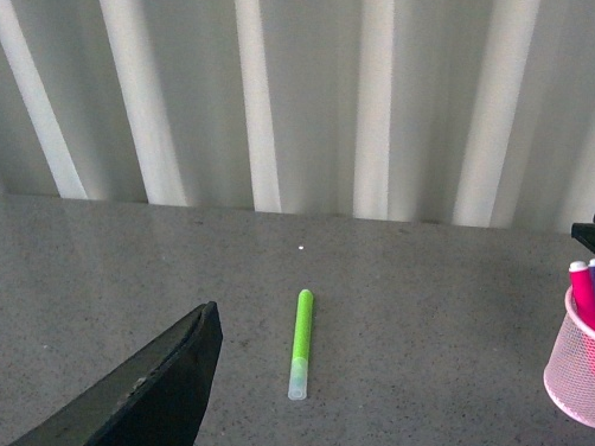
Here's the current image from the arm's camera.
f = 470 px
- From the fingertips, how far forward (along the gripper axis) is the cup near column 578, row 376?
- Projected onto the approach axis, the distance from the fingertips to the cup near column 578, row 376 comes to 194 mm.
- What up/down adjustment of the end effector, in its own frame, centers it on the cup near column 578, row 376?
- The up/down move of the end effector in its own frame that lines it up with the cup near column 578, row 376 is 233 mm down.
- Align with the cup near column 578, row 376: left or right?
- Relative to the gripper, the cup near column 578, row 376 is on the right.
